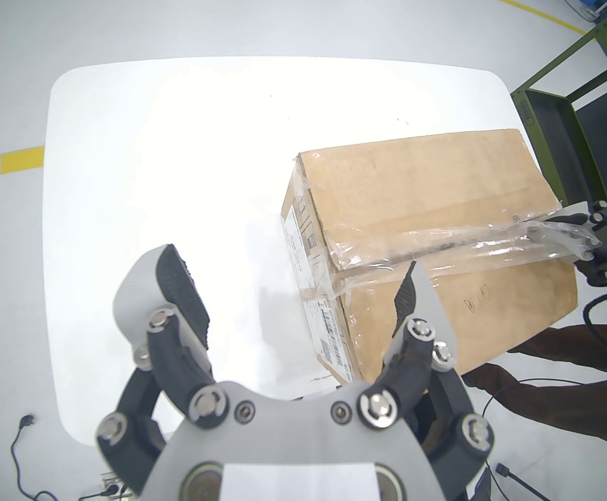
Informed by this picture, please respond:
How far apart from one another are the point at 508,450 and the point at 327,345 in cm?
157.5

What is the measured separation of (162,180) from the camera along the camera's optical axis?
344 mm

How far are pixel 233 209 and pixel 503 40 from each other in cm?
279.3

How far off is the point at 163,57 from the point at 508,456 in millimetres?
2663

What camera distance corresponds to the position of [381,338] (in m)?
0.195

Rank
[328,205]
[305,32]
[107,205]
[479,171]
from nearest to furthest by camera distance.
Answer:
[328,205] < [479,171] < [107,205] < [305,32]

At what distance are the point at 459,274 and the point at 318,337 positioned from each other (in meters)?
0.177

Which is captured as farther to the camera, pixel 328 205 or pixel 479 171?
pixel 479 171

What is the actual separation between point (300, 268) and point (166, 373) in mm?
249

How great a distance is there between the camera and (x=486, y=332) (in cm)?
21.8

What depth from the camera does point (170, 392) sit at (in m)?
0.063

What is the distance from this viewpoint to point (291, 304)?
13.76 inches

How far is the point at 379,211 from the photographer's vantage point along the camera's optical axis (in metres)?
0.215

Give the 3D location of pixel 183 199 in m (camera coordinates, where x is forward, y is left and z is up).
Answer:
(0.346, 0.172, 0.084)

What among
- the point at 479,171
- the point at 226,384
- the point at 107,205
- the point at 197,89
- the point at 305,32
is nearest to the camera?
the point at 226,384

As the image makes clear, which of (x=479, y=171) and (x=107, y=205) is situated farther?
(x=107, y=205)

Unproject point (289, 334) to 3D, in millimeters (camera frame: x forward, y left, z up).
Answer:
(341, 8, -123)

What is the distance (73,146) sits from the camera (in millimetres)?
326

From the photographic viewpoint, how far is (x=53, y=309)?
288mm

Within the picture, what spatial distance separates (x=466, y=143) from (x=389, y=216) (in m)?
0.147

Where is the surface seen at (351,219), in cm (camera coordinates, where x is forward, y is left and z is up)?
(20.8, -5.2, 3.1)

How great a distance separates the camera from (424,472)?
0.154 feet
